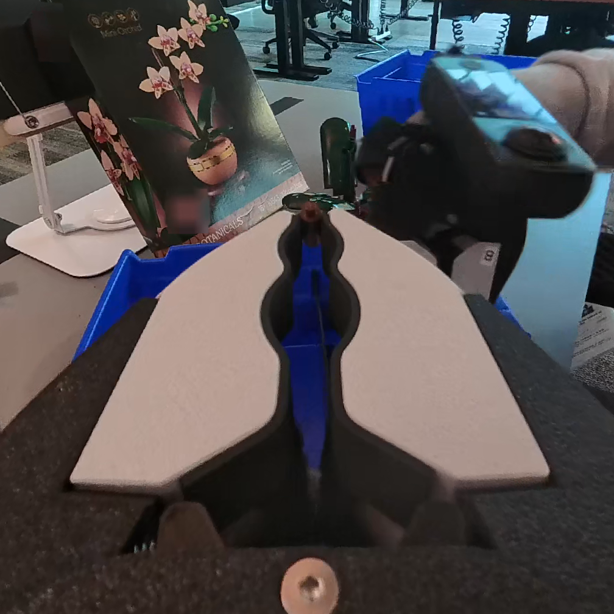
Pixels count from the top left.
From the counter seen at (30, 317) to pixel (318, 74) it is 3.511m.
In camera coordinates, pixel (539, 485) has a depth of 0.066m.
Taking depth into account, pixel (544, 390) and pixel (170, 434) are 0.056m apart.
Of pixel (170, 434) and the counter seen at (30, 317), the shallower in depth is pixel (170, 434).
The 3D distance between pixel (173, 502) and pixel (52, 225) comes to 0.591m.
